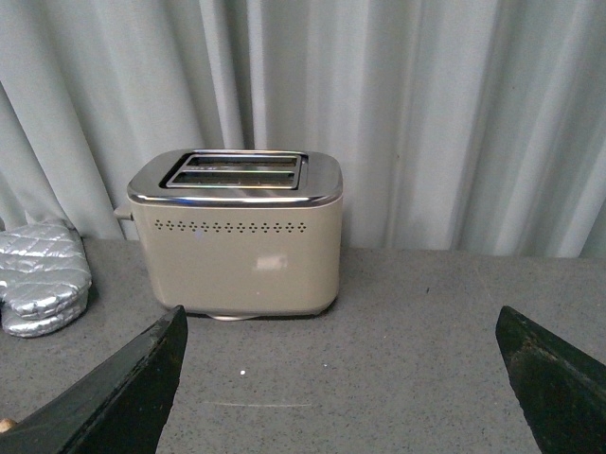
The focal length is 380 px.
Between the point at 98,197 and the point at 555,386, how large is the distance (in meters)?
0.69

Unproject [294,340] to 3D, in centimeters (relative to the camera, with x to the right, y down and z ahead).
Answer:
(-1.1, 13.5, 46.5)

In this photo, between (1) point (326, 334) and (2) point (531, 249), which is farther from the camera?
(2) point (531, 249)

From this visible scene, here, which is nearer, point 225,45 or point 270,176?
point 270,176

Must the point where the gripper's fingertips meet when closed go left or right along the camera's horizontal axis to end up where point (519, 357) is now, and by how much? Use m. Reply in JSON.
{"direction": "right", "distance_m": 0.044}

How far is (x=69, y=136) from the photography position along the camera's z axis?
574 millimetres

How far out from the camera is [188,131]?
0.57 meters

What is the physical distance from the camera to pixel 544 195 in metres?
0.60

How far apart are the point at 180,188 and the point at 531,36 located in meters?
0.49

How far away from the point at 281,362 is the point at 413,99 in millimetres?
418

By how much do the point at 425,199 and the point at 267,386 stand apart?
389mm

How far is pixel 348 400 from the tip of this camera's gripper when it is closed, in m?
0.33

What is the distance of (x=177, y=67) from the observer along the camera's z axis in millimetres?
524

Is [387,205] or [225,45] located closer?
[225,45]

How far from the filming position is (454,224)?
0.62 m

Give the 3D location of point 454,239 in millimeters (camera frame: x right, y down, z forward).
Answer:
(259, 14, 647)

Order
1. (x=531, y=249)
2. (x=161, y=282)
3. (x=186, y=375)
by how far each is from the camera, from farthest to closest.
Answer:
(x=531, y=249), (x=161, y=282), (x=186, y=375)

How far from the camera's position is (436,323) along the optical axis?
1.609ft

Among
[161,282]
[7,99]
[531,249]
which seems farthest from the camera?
[531,249]

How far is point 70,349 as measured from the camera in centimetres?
45.7

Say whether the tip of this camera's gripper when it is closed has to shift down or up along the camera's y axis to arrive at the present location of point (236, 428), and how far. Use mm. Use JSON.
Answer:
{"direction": "down", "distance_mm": 170}

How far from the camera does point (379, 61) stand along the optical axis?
1.684 feet

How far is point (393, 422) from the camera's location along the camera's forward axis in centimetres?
37.3

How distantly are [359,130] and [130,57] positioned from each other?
0.33 m

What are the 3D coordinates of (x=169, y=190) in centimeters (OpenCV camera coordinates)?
(-14.7, -4.5, 41.5)

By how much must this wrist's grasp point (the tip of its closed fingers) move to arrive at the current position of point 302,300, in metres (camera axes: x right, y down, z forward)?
(-0.009, 0.063, 0.369)

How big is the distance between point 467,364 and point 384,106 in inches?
14.44
